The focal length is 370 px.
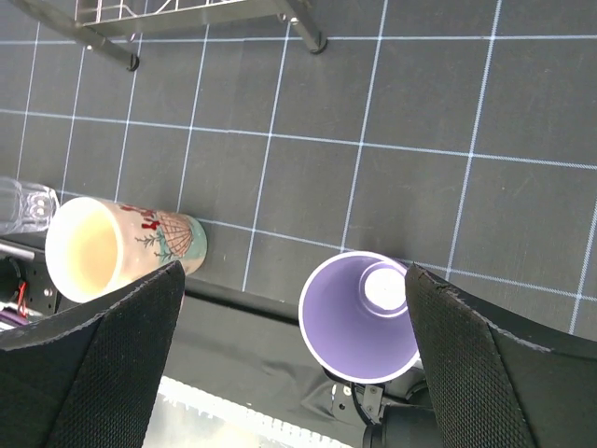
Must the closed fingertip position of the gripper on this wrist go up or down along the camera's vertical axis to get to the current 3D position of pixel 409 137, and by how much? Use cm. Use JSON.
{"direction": "up", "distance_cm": 10.2}

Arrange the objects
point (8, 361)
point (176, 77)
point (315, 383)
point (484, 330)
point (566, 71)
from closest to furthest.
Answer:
point (8, 361)
point (484, 330)
point (566, 71)
point (315, 383)
point (176, 77)

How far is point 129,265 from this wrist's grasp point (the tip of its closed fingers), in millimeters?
217

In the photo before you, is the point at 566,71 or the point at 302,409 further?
the point at 302,409

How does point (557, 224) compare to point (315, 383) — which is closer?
point (557, 224)

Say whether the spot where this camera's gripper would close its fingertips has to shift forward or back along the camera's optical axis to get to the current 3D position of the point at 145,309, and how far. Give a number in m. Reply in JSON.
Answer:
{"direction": "back", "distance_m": 0.039}

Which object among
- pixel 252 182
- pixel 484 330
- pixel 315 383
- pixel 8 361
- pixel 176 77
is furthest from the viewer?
pixel 176 77

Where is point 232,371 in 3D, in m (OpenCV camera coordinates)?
(-0.077, 0.168, 0.415)

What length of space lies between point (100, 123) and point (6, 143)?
0.661 feet

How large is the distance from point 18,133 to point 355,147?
53.2cm

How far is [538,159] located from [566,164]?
0.070ft

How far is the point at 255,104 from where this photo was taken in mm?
414

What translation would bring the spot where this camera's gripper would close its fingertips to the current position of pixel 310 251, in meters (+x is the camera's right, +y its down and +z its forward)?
(0.014, 0.012, 0.240)

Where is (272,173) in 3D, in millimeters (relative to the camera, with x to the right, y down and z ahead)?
(-30, -56, 406)

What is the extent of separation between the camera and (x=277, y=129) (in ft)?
1.33

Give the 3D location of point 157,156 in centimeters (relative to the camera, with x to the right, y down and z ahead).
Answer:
(-18.2, -8.6, 46.3)

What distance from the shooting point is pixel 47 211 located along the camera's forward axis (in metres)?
0.52

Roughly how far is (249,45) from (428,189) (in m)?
0.26

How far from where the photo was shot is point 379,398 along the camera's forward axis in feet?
1.16

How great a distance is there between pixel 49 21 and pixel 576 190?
527 mm

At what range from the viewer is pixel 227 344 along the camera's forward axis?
16.51 inches

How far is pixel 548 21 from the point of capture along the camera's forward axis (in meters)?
0.31

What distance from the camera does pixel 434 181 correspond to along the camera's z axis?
34.6cm

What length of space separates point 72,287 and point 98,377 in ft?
0.95

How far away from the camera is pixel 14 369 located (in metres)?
0.06

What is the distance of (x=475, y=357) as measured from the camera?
0.295ft
